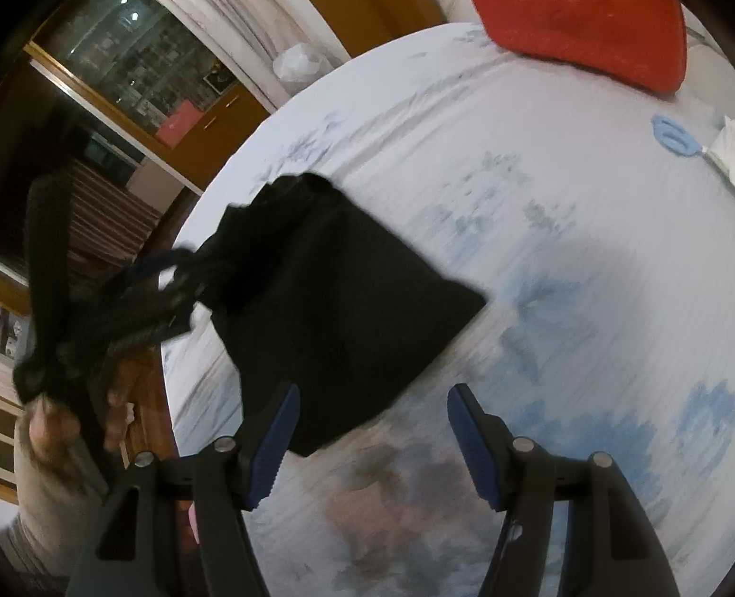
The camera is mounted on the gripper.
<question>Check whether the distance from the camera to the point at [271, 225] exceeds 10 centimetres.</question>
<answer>Yes.</answer>
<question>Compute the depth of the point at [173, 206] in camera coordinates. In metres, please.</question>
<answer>Maybe 3.224 metres.</answer>
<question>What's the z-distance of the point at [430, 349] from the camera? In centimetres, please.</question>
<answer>18.2 centimetres or so.</answer>
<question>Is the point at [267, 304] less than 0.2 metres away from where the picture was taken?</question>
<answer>No.</answer>
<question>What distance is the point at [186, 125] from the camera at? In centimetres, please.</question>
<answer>Approximately 119.2 centimetres.</answer>
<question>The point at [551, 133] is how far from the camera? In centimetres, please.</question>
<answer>20.5 centimetres, roughly.</answer>
